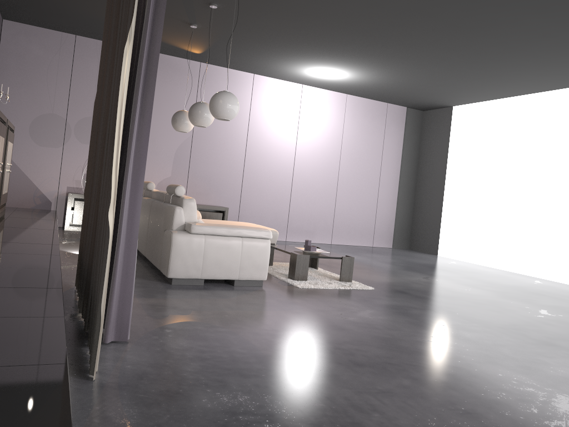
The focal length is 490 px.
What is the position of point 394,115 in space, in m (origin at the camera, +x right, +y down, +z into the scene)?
(2.30, -1.54, 10.30)

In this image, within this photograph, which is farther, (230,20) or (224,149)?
(224,149)

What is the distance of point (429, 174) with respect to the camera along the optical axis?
33.8ft

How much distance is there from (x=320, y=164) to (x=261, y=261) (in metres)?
5.28

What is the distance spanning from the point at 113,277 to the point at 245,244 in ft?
6.59

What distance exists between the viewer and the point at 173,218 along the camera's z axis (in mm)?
4360

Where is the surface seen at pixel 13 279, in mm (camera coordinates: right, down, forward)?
(-1358, 455, 2467)

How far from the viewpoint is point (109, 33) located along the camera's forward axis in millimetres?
3318

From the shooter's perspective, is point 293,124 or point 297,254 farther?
point 293,124

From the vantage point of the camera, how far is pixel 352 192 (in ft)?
32.6

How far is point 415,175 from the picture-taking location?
418 inches

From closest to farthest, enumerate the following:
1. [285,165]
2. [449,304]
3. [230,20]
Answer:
[449,304], [230,20], [285,165]

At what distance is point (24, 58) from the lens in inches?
291

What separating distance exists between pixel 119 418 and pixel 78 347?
2.64 feet

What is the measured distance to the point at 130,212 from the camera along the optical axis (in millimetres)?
2563

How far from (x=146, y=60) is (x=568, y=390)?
283cm

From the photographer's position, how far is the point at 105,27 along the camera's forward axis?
373 centimetres

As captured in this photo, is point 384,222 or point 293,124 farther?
point 384,222

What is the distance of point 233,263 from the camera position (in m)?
4.41

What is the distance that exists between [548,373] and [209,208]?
6115 millimetres

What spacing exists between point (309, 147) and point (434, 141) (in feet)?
9.03

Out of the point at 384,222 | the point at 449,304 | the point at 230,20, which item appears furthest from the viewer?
the point at 384,222

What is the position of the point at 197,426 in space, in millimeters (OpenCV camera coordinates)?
(-315, 860, 1783)
